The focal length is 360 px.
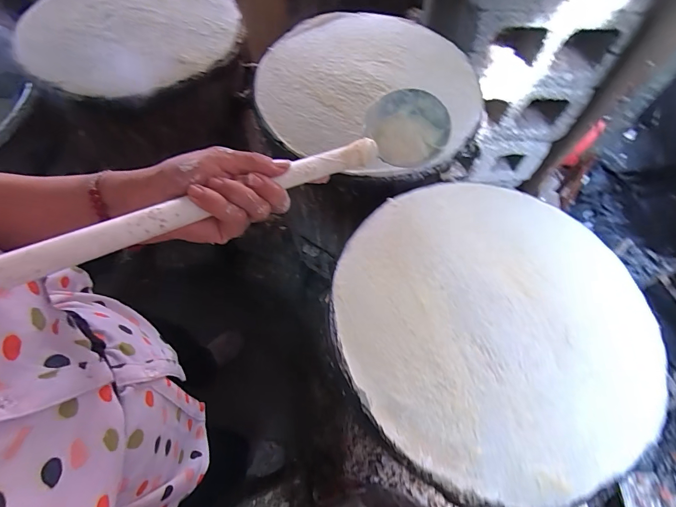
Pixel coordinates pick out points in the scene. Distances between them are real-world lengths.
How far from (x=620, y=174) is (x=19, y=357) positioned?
1881 mm

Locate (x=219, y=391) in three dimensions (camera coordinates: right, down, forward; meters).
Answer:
(-0.369, 0.428, 1.122)

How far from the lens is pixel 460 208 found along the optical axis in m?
0.495

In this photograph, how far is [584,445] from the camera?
367mm

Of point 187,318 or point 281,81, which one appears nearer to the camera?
point 281,81

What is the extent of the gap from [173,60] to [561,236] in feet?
2.192

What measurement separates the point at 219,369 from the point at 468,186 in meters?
0.962

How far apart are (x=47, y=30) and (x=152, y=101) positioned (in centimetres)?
23.0

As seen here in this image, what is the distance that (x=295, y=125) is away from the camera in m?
0.578

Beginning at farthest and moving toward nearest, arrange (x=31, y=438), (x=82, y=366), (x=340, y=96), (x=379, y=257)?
1. (x=340, y=96)
2. (x=379, y=257)
3. (x=82, y=366)
4. (x=31, y=438)

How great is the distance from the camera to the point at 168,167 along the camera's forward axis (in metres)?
0.270

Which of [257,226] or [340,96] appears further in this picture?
[257,226]

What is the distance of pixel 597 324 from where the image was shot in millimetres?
413

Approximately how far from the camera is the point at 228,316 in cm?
117.9

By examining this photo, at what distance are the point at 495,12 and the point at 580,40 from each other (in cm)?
25.8

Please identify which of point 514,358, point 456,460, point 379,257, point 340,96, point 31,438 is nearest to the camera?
point 31,438

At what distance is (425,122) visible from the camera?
1.278 feet

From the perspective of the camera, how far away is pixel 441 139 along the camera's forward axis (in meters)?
0.375

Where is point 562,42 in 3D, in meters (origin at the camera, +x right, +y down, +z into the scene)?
(0.542, -0.509, 0.853)

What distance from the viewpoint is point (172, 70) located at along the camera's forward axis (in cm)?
60.6

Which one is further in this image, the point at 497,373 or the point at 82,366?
the point at 497,373

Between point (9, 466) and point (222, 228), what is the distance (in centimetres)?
18.4

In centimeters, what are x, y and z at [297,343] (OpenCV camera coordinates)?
(-13.4, 29.7, 119.0)
